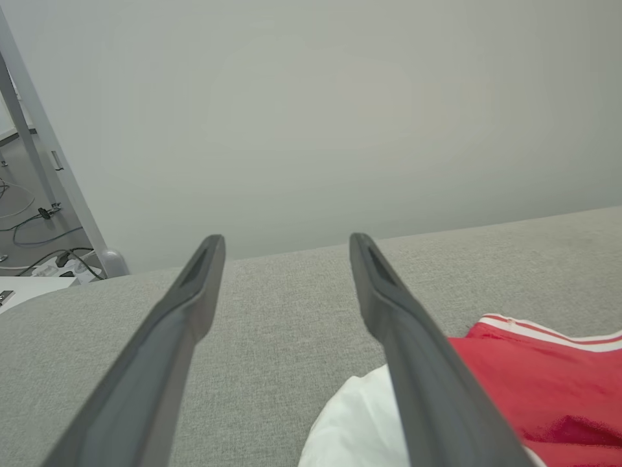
Guess how far point (467, 142) is from the lens.
(a) 321 millimeters (b) 183 millimeters (c) 563 millimeters
Answer:
c
Depth reading at point (14, 414)?
(a) 217 millimeters (b) 136 millimeters (c) 86 millimeters
Answer:
a
Estimate the real-world distance between point (69, 97) and point (13, 169).
(a) 717 millimeters (b) 1181 millimeters (c) 3208 millimeters (d) 1946 millimeters
Answer:
d
Depth comparison between point (69, 97) and point (127, 264): which is farther?
(a) point (127, 264) (b) point (69, 97)
Answer:
a
Depth check: which is nearer the camera, point (13, 169) or point (38, 213)?
(a) point (13, 169) (b) point (38, 213)
Answer:
b
depth from camera for point (179, 129)
(a) 237 millimeters (b) 478 millimeters
Answer:
b
